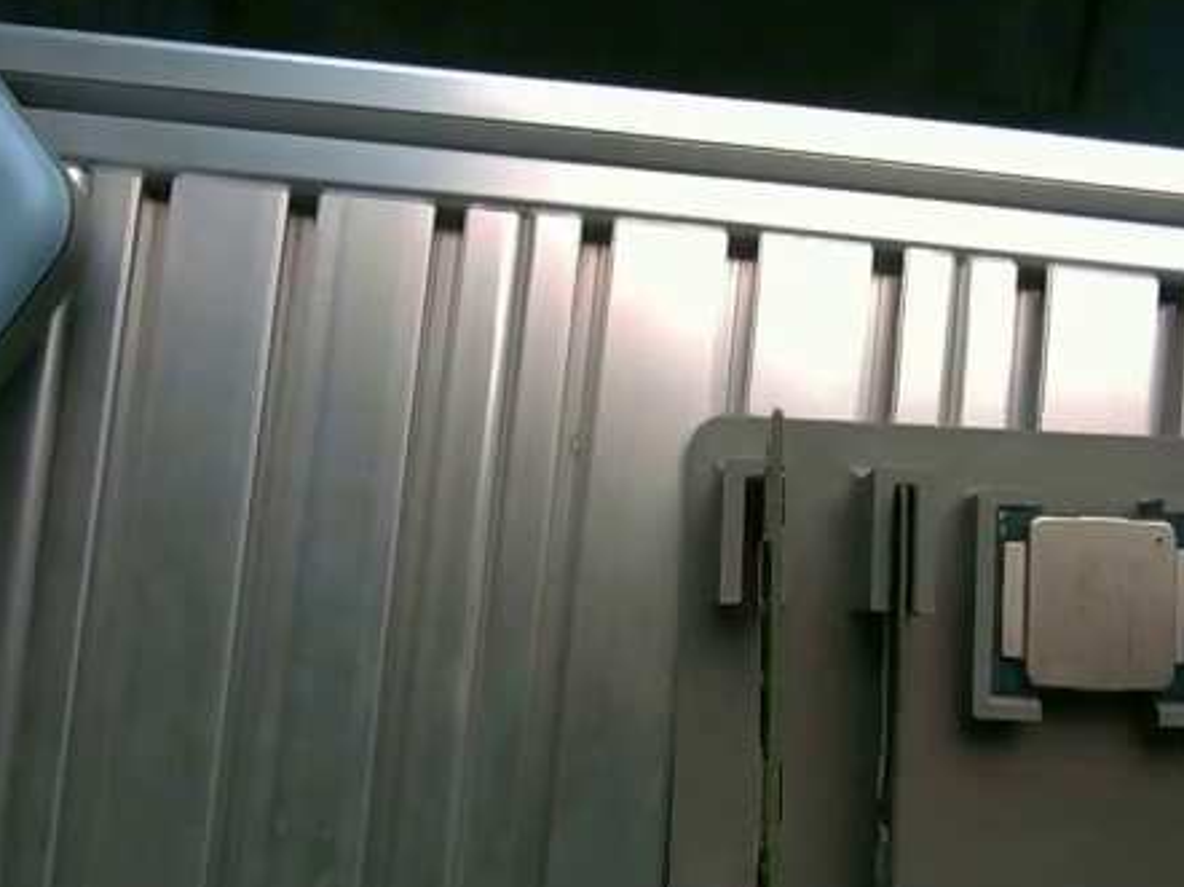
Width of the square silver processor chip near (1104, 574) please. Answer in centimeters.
3.8 cm
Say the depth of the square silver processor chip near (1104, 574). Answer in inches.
10.3 in
